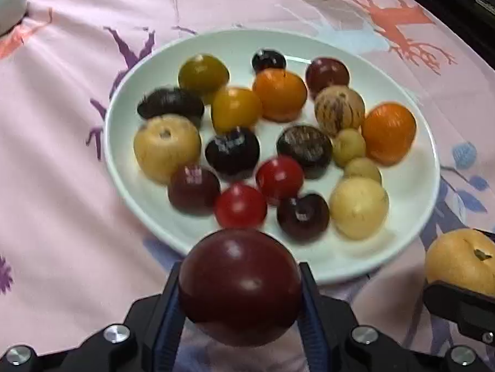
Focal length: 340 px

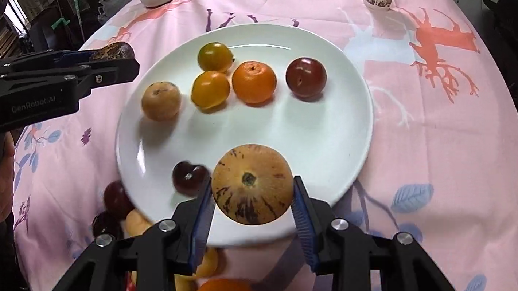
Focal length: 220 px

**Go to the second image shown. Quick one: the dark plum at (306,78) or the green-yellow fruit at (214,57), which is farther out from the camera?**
The green-yellow fruit

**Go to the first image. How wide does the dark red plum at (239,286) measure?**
~0.038 metres

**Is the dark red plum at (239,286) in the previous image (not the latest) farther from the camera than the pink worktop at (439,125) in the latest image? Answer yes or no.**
No

